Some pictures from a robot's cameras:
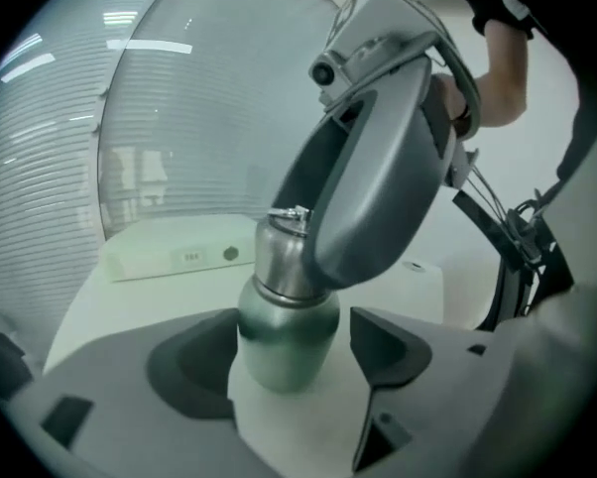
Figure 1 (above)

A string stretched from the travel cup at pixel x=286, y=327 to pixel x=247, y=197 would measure 54.0 centimeters.
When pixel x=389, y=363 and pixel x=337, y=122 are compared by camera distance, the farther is pixel x=337, y=122.
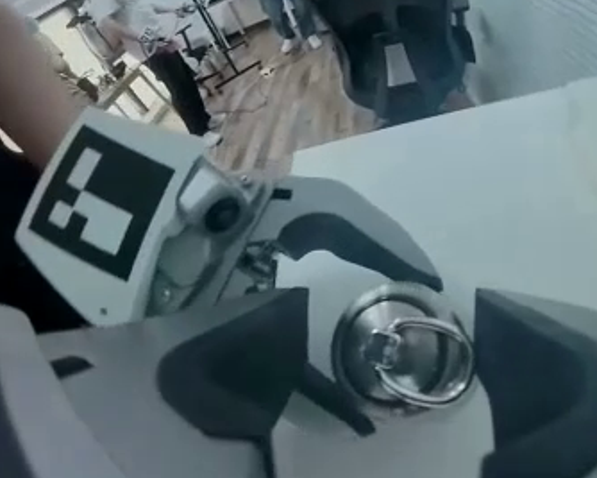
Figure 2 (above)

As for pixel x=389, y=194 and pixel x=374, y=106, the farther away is pixel x=374, y=106.
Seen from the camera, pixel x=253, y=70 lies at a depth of 276.1 centimeters.
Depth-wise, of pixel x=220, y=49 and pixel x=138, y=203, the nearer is pixel x=138, y=203.
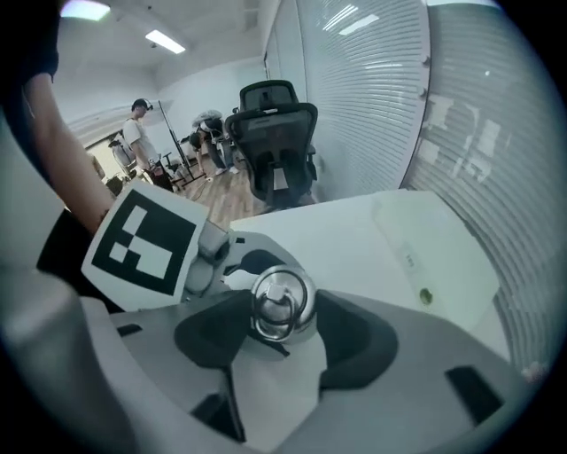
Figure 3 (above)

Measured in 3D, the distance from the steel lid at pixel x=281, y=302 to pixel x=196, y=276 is 6.7 centimeters.
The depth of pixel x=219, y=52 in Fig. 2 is 314.5 centimeters.
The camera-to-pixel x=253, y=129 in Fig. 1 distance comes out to 44.1 centimeters.
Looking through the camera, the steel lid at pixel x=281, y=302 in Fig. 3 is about 9.3 centimeters away.
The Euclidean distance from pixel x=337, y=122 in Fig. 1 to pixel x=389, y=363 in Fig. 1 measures 15.8 centimeters.
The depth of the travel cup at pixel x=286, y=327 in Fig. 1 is 4.8 centimeters.
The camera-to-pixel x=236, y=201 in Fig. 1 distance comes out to 50.2 centimeters.
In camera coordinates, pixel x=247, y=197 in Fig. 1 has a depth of 52.3 centimeters.
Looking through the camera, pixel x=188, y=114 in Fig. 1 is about 29.8 centimeters away.
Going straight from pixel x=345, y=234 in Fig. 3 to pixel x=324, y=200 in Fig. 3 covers 104.5 centimeters.
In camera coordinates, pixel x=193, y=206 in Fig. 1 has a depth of 40.9 centimeters.
